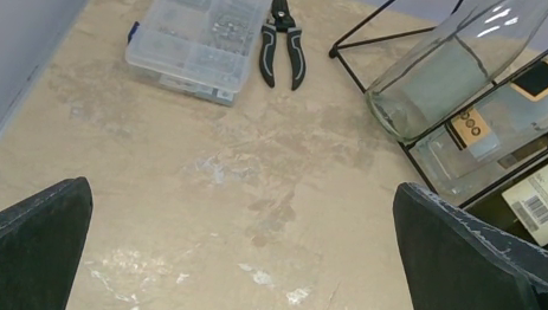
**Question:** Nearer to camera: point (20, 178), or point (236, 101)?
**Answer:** point (20, 178)

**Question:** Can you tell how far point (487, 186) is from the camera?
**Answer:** 529 millimetres

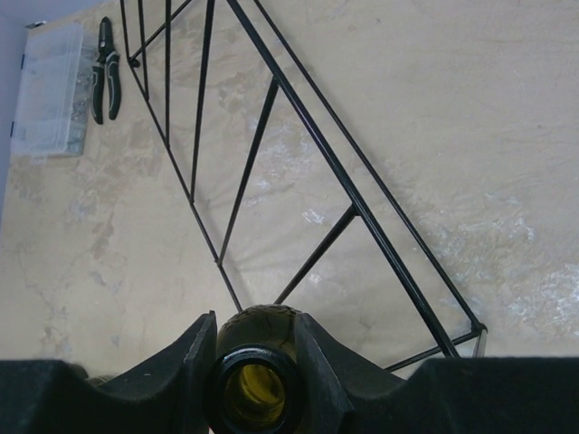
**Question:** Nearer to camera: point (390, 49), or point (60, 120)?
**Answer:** point (390, 49)

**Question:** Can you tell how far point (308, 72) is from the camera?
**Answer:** 435 millimetres

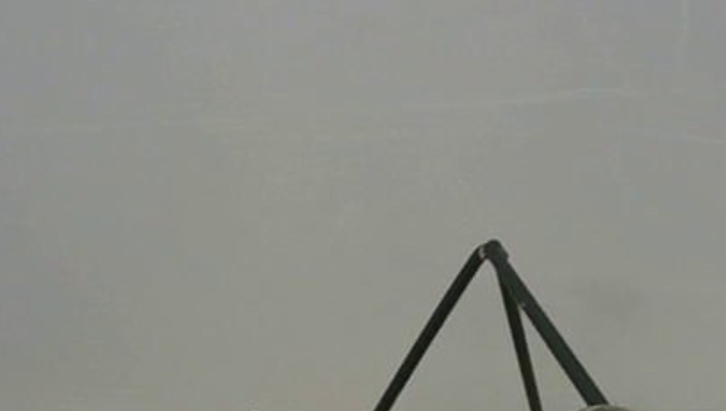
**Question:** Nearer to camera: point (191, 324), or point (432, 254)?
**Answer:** point (432, 254)

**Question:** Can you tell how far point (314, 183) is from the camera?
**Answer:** 321 millimetres

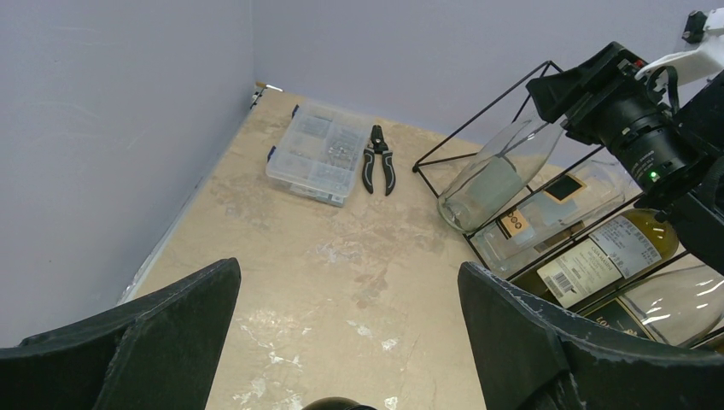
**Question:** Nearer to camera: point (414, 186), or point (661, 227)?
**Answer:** point (661, 227)

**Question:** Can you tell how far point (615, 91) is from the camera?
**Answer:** 370 millimetres

